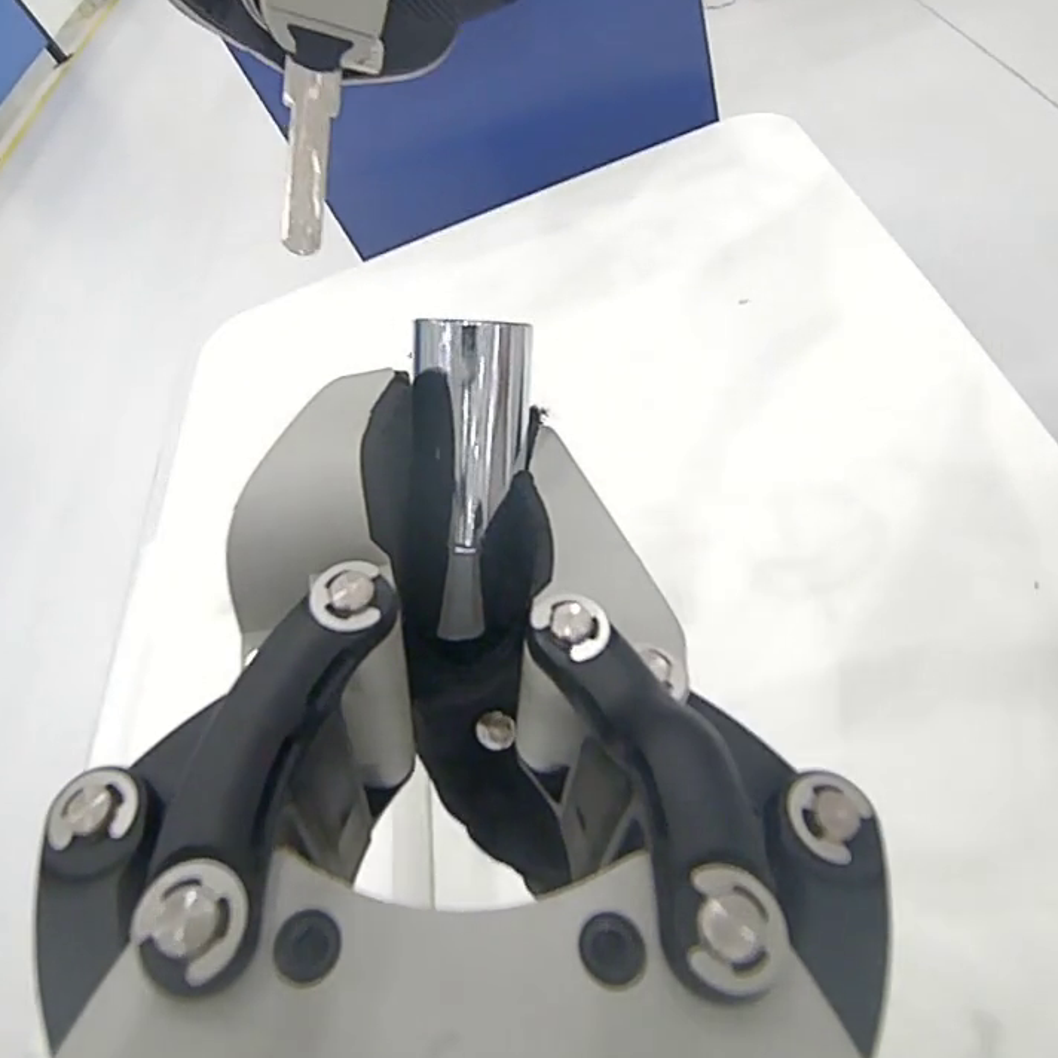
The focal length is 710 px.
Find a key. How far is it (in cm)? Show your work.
Pixel: (302, 162)
Edge pixels: (308, 256), (311, 72)
Size in the image = sqrt((311 - 308)**2 + (256 - 72)**2) = 184 px
Actual size ~ 3.3 cm
Depth = focal length * actual size / size in the image = 710 * 3.3 / 184 = 12.7 cm
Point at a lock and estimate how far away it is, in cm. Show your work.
Pixel: (476, 390)
Edge pixels: (472, 320), (472, 635)
Size in the image = 635 - 320 = 315 px
Actual size ~ 4.8 cm
Depth = focal length * actual size / size in the image = 710 * 4.8 / 315 = 10.8 cm
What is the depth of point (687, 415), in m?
0.46
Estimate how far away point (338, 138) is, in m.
0.70
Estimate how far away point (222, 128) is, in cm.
277.1
